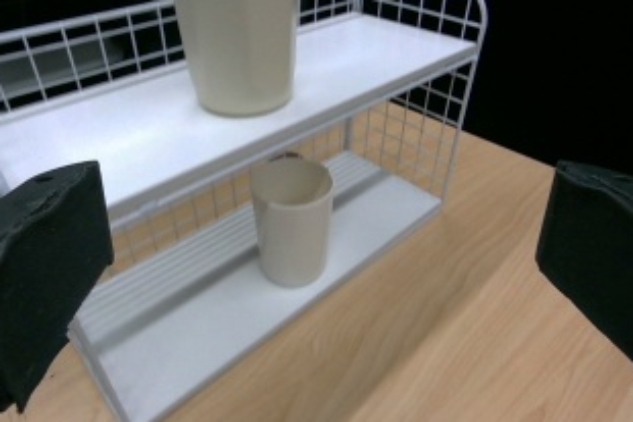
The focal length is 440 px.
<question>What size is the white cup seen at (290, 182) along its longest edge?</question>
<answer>About 11.9 centimeters</answer>
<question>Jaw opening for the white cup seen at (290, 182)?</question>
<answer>About 6.3 centimeters</answer>
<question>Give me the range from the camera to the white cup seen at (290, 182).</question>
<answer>About 40.5 centimeters</answer>
